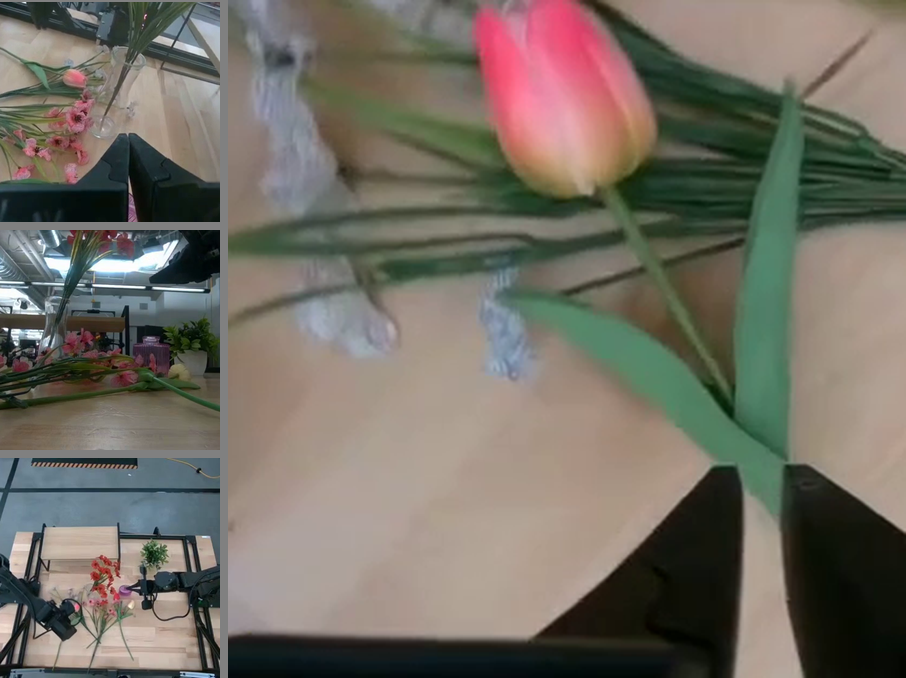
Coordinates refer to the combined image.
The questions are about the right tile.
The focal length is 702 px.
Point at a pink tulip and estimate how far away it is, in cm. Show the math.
Pixel: (563, 87)
Opposite edges: (491, 124), (626, 56)
Size in pixels = sqrt((626 - 491)^2 + (124 - 56)^2) = 151 px
Real size ≈ 3.5 cm
Depth = focal length * real size / size in pixels = 702 * 3.5 / 151 = 16.3 cm
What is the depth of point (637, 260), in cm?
19.7
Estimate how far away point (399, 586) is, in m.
0.213
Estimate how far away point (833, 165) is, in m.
0.191
